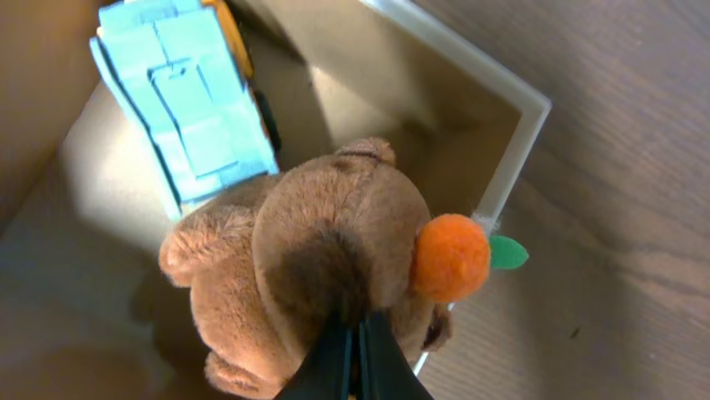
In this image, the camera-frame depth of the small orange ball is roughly 8.9 cm.
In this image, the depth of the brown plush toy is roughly 8.7 cm.
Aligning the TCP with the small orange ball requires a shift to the right.
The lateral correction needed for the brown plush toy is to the left.
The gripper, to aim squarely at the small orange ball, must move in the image up.
